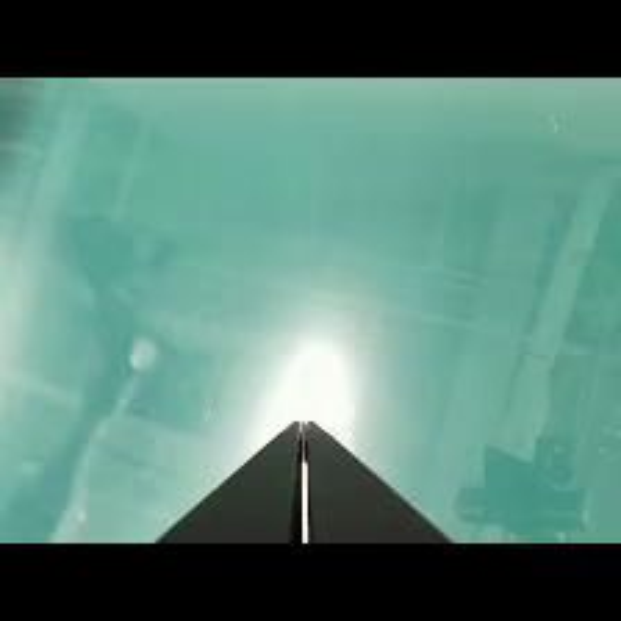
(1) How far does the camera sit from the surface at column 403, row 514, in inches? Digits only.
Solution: 4.4
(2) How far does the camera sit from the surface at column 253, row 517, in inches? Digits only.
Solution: 4.4
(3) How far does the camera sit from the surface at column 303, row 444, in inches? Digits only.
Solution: 5.9
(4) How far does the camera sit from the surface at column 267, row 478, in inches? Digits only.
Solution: 5.1
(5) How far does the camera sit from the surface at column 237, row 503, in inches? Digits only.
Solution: 4.6
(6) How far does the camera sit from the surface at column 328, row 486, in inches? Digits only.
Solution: 4.9
